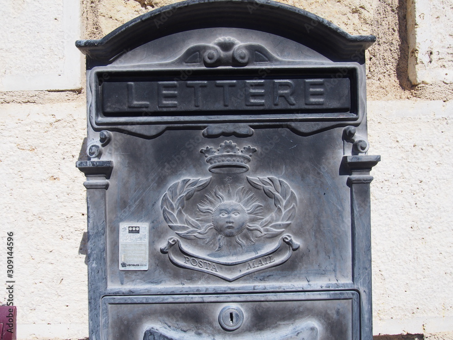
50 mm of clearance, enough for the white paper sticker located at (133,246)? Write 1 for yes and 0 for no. 1
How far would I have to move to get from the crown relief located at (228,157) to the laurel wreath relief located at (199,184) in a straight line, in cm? 3.5 cm
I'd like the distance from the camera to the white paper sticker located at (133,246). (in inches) 15.2 in
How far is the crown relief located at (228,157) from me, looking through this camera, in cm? 38.7 cm
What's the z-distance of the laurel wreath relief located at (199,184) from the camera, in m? 0.388 m
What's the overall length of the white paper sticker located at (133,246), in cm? 4.0 cm
